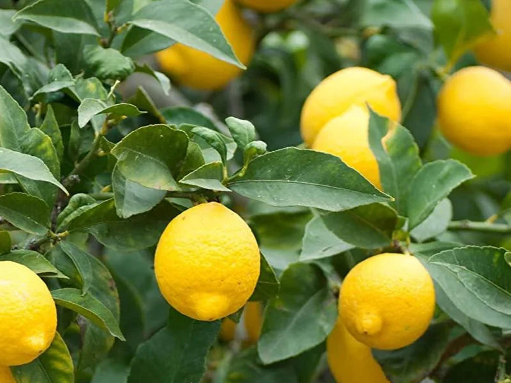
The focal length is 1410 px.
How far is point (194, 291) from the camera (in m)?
0.857
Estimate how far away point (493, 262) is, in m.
0.927
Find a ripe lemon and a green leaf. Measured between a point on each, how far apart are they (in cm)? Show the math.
Ripe lemon: pixel (207, 262), depth ≈ 84.5 cm
Green leaf: pixel (305, 181), depth ≈ 87.4 cm
Gap in the image plane ≈ 8.0 cm
Depth gap = 87.4 - 84.5 = 2.9 cm
Distance = √(gap in the image plane² + depth gap²) = √(8.0² + 2.9²) = 8.5 cm
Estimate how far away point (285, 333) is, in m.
1.019
